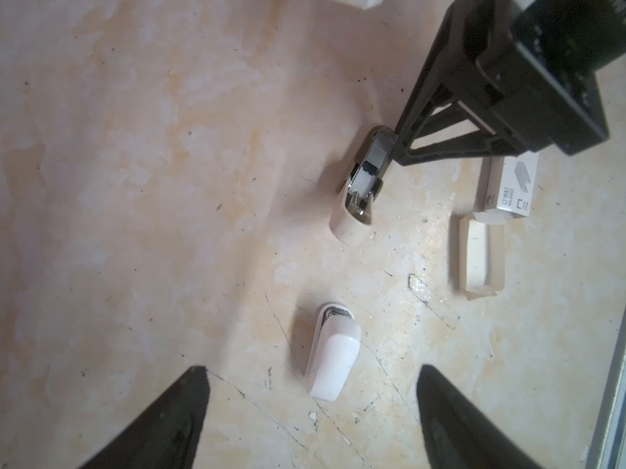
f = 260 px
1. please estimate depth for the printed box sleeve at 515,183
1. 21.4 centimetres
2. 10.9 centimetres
1.
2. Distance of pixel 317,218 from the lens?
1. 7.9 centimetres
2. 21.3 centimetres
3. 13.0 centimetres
2.
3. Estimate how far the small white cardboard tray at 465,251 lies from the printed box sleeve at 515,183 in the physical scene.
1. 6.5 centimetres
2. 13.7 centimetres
1.
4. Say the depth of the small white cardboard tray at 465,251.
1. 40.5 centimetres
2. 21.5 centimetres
2.
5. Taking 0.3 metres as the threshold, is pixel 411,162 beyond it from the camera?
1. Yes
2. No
2.
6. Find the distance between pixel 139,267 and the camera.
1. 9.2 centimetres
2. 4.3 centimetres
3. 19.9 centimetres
3.
